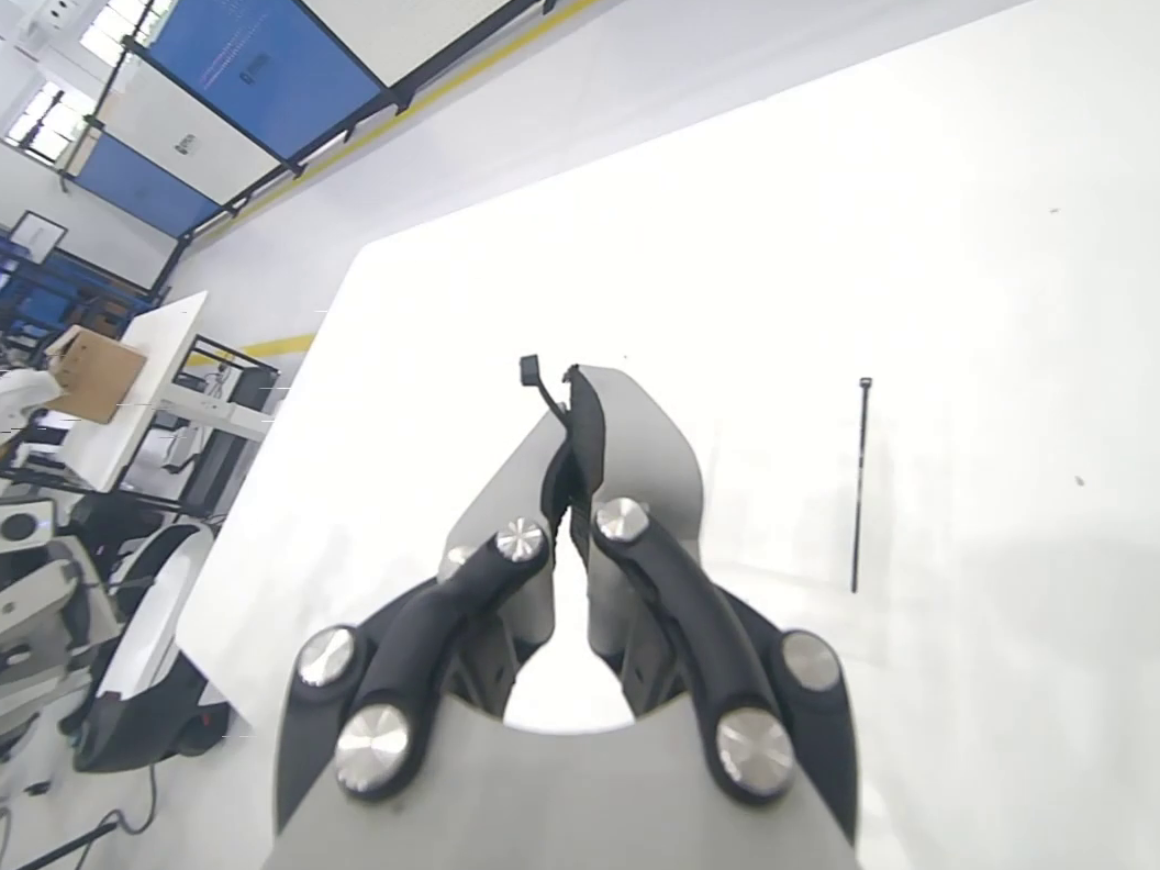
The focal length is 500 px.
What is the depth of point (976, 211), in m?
0.268
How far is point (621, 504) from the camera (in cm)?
8.3
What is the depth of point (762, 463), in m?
0.281
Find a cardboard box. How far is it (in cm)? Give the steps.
Location: (92, 365)
Edges: (68, 413), (105, 336)
Apparent size = √((105 − 68)² + (413 − 336)²) = 85 px
Actual size ≈ 23.6 cm
Depth = focal length × actual size / apparent size = 500 × 23.6 / 85 = 138.8 cm
